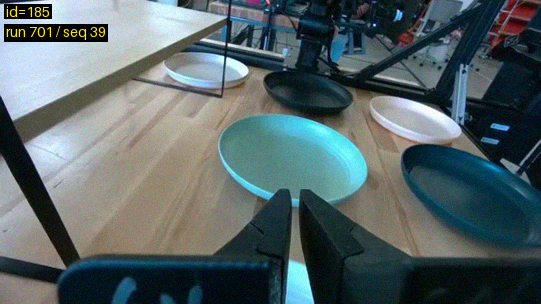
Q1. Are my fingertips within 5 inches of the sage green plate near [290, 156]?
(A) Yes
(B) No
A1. (B)

